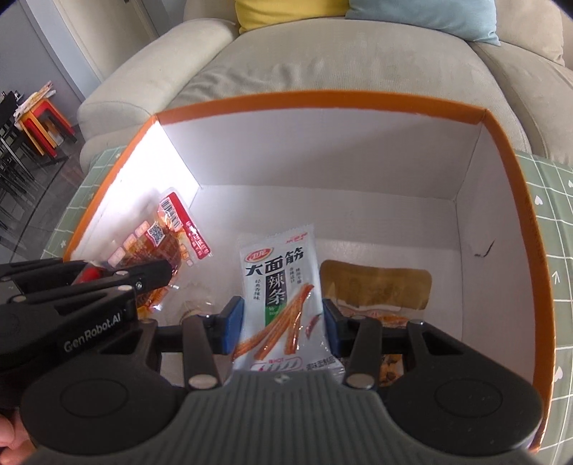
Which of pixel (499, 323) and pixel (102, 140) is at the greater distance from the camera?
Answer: Pixel (102, 140)
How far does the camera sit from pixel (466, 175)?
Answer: 19.0 cm
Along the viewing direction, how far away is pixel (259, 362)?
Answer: 11.4 cm
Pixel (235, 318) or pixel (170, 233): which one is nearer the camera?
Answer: Pixel (235, 318)
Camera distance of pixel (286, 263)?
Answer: 15.7 cm
